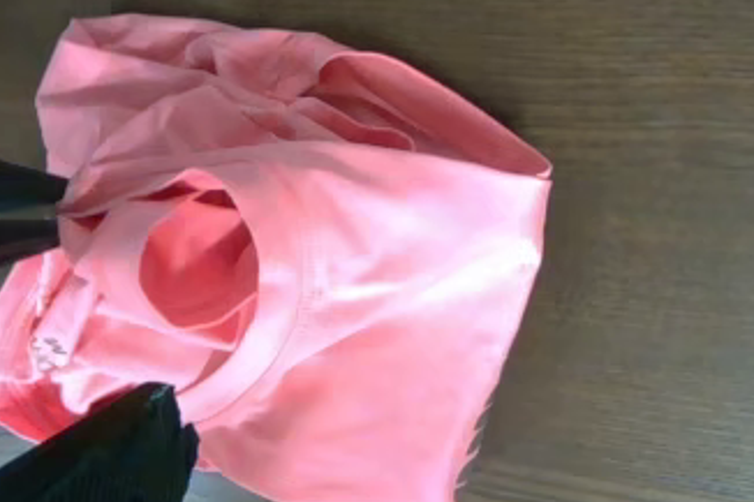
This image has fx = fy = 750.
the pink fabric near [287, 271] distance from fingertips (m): 0.17
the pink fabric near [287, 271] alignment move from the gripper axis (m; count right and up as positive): -0.06, -0.07
